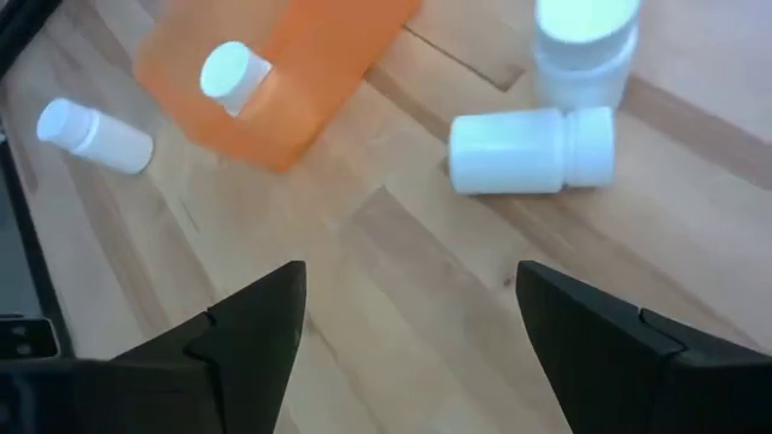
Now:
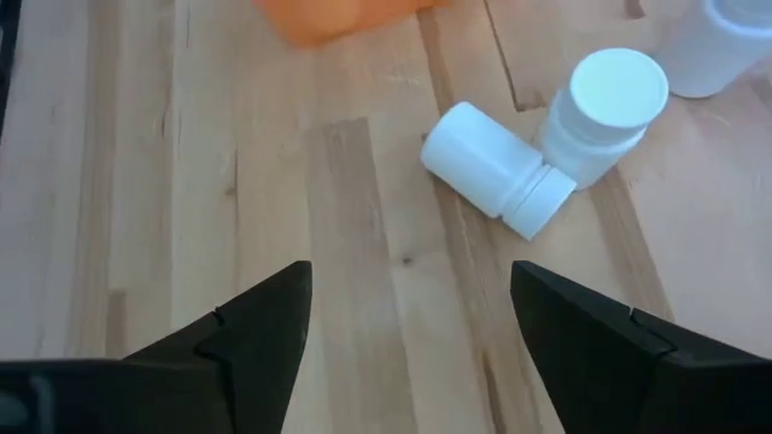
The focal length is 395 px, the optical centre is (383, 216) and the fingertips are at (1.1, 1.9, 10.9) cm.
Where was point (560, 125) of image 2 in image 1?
[557, 69]
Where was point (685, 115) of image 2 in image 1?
out of view
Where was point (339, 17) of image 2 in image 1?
[302, 123]
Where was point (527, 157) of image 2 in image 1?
[548, 117]
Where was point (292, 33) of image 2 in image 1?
[273, 159]
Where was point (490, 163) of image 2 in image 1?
[519, 148]
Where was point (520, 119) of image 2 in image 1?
[513, 96]
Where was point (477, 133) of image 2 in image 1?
[487, 132]
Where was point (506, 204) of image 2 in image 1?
[562, 169]
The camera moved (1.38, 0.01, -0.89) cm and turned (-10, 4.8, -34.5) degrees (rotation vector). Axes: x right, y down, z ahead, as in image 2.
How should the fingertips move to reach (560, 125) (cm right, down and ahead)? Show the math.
Same point in image 1: (557, 69)
Lens distortion: small
With the camera's turn undone = (557, 69) rotated by (10, -4.8, 34.5) degrees = (602, 118)
Parallax in x = 602 - 560 = 42 px
Pixels from centre = 602 - 383 = 219 px
Depth = (focal length · move right - pixels from centre · move ahead) / parallax = (395 · 1.38 - 219 · (-0.89)) / 42 = (545.1 - (-194.91)) / 42 = 740.01 / 42 = 17.6 cm
Right of the camera = (x - centre x) · depth / focal length = (560 - 383) · 17.6 / 395 = 7.9 cm
Down from the camera = (y - centre y) · depth / focal length = (125 - 216) · 17.6 / 395 = -4.1 cm
Offset = (right, down, depth) - fingertips = (7.9, -4.1, 17.6) - (1.1, 1.9, 10.9) = (6.8, -6.0, 6.7) cm
Between the fingers? no
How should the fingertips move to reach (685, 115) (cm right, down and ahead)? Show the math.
Same point in image 1: out of view, so can't triangulate
Depth by eye ≈ 21.4 cm
Right of the camera ≈ 16.6 cm
Down from the camera ≈ -5.6 cm
Offset = (right, down, depth) - fingertips = (16.6, -5.6, 21.4) - (1.1, 1.9, 10.9) = (15.5, -7.5, 10.5) cm
Between the fingers? no
